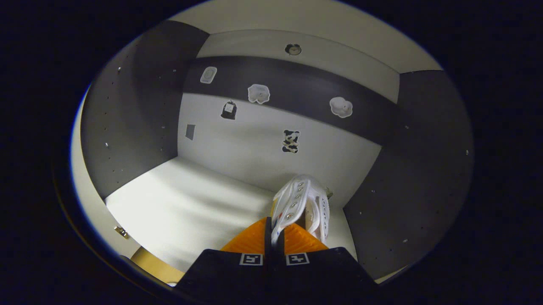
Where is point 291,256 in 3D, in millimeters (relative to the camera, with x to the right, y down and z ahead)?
(13, 75, 63)

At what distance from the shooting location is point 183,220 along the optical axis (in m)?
0.16

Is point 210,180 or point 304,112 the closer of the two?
point 304,112

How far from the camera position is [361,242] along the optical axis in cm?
15.9

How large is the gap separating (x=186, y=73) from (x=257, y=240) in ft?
1.30

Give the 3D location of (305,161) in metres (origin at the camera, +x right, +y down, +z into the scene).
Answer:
(0.070, 0.013, 0.274)

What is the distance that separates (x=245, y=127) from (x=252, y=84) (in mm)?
101

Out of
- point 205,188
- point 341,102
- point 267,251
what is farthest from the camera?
point 205,188

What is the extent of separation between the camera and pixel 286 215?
117 mm

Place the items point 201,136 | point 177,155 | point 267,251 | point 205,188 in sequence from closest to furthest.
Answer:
point 267,251 < point 205,188 < point 201,136 < point 177,155

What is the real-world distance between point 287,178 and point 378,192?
0.666 ft

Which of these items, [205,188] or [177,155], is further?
[177,155]

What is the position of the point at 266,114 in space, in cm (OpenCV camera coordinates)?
(-1.0, -9.1, 25.1)

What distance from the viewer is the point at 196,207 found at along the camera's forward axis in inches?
7.90

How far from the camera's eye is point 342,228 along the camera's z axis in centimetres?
22.8

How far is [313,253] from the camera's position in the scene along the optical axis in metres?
0.06

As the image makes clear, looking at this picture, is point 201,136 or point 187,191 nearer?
point 187,191

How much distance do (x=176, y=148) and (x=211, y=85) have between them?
0.734 feet

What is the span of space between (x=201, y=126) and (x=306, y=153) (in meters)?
0.25

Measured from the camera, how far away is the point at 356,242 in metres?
0.17

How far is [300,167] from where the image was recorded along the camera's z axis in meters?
0.28

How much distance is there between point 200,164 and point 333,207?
1.232 feet

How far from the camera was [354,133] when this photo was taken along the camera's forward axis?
231mm
